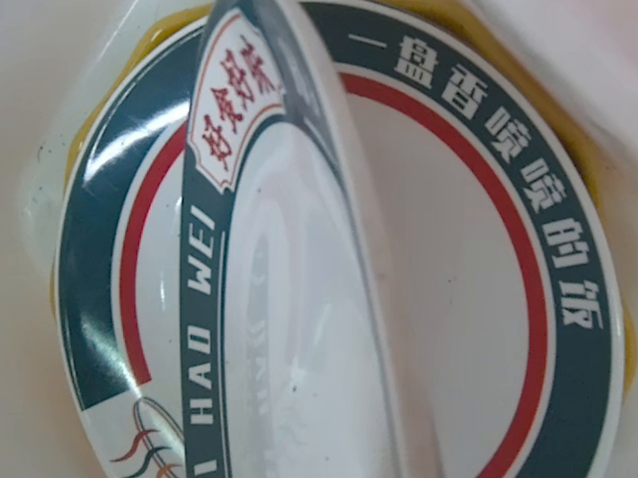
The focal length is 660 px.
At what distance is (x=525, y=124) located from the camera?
168mm

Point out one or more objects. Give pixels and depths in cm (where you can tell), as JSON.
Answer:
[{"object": "flat lettered plate", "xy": [551, 215], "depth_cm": 16.9}, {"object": "tilted green-lettered plate", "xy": [315, 279]}]

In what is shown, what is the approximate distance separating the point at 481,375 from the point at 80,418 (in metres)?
0.164

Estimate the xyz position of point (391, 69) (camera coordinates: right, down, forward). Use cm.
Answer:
(2.1, -4.4, 18.0)

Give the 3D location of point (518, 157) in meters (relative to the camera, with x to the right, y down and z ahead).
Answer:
(0.053, -0.021, 0.170)

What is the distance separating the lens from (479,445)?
183 mm

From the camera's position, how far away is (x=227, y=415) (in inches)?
7.18

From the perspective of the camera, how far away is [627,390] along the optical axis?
0.196 metres

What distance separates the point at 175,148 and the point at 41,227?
9.2 centimetres

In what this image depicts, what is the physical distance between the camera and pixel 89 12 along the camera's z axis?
247 mm

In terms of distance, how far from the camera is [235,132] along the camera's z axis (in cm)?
16.8

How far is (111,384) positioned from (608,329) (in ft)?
0.535

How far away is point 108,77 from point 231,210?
106 mm

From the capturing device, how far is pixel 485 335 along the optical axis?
180mm

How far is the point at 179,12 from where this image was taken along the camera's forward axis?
0.237 meters
